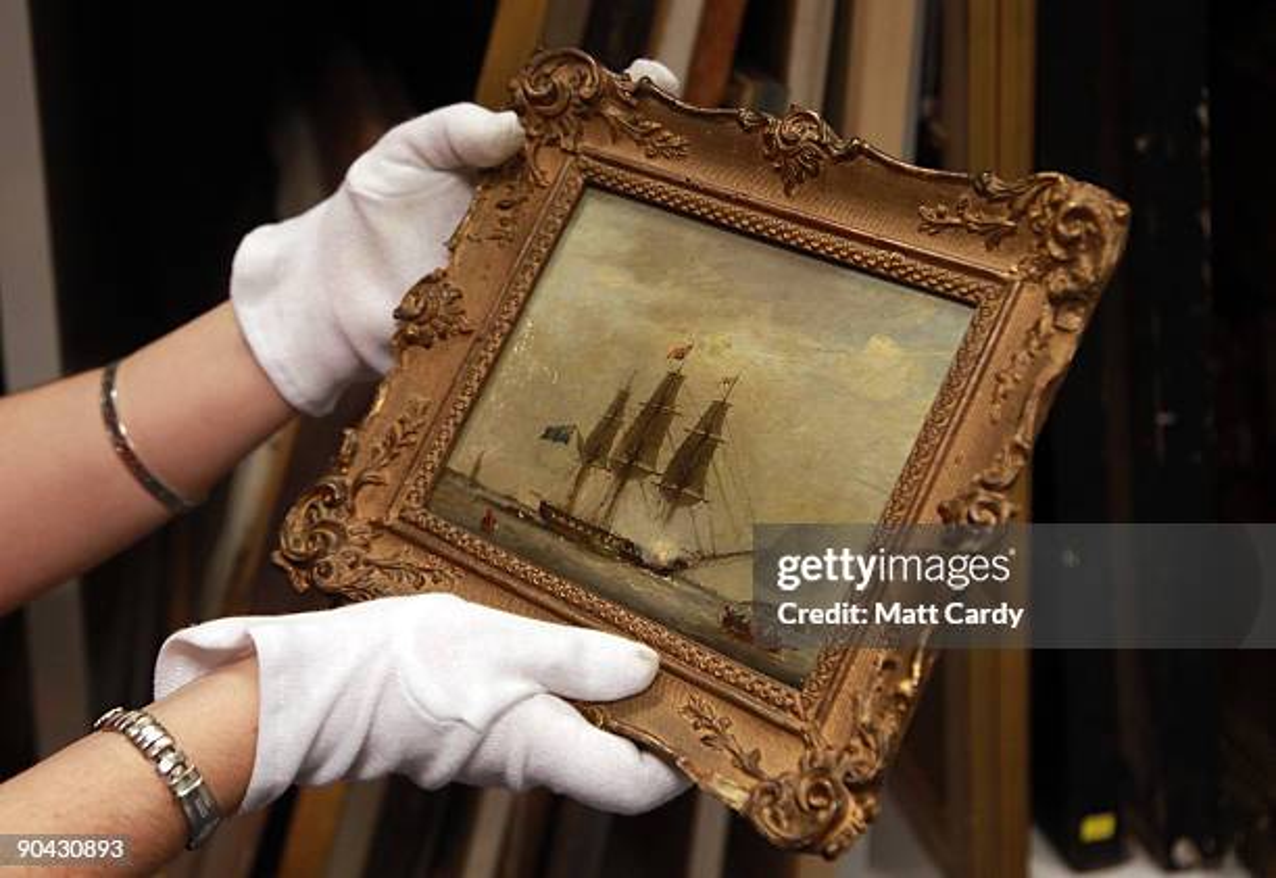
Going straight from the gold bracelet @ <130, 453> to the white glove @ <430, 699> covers nine inches.
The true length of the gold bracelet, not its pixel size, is three inches.
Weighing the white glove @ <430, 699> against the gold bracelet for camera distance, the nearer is the white glove.
